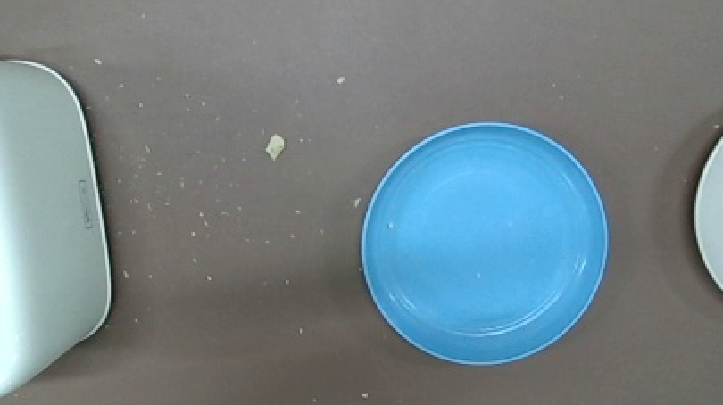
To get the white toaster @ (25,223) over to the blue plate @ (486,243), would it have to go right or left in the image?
right
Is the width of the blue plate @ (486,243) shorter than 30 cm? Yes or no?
yes
